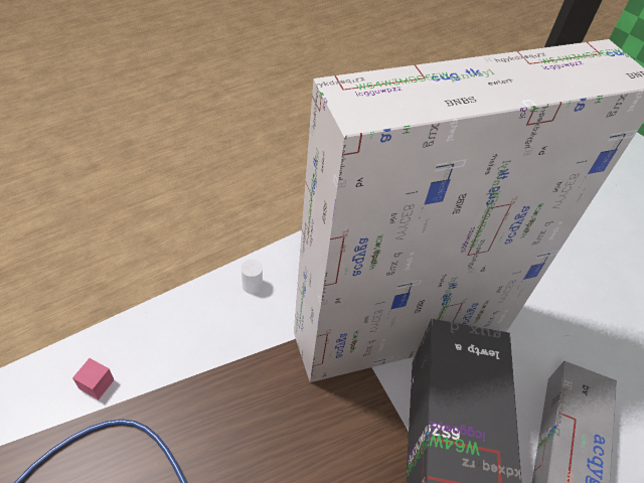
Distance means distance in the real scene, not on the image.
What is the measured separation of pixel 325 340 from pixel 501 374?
13.7 centimetres

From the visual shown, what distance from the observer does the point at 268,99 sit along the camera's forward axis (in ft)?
6.755

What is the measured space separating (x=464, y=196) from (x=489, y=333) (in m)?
0.151

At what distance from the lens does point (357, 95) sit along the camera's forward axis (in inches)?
12.01

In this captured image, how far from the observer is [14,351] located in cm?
131.6

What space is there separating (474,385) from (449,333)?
0.046 metres

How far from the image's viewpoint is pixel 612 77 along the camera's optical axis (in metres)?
0.334

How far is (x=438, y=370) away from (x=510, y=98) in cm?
21.3

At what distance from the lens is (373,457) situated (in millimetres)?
458

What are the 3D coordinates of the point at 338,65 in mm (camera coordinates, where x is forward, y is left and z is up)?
(2236, -66, 713)

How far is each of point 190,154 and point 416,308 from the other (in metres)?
1.516

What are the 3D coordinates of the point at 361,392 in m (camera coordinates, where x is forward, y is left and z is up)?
(0.494, -0.035, -0.135)

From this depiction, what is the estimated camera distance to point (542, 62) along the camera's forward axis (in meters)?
0.339

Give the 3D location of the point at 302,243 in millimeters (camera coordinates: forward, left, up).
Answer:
(419, 15, -1)

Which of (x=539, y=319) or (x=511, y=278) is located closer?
(x=511, y=278)

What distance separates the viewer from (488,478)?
379mm

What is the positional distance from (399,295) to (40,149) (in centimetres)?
173.1

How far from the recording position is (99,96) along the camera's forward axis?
199.8 cm

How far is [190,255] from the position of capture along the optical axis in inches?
61.19
